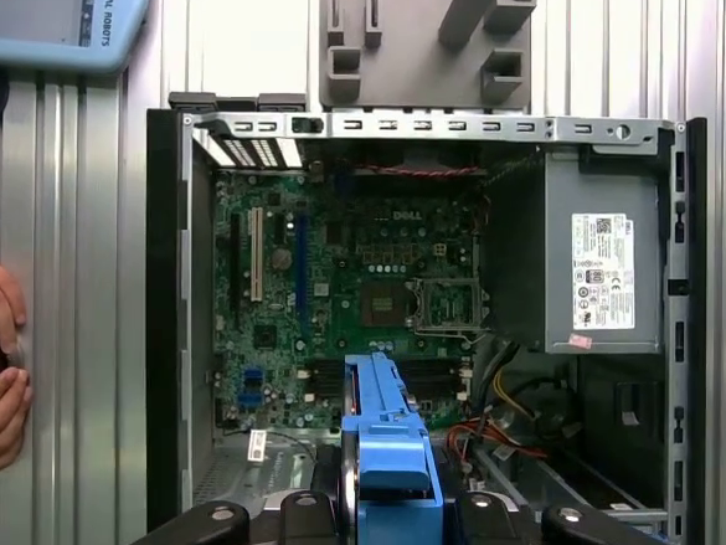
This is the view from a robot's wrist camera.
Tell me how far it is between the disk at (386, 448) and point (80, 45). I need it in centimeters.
Approximately 47.9 cm.
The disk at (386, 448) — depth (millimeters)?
Maybe 123 mm.
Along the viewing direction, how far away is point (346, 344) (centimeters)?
46.1 cm or so.
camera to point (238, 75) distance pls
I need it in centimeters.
Depth: 47.7 cm.
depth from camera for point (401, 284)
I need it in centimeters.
Point (401, 284) sits about 46.5 cm away.
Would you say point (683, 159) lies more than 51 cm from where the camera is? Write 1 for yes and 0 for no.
0
